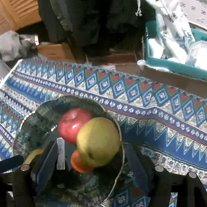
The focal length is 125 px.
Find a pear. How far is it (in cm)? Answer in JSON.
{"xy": [97, 141], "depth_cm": 15.1}
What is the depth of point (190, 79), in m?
0.307
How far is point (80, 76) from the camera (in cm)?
31.9
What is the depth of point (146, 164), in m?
0.077
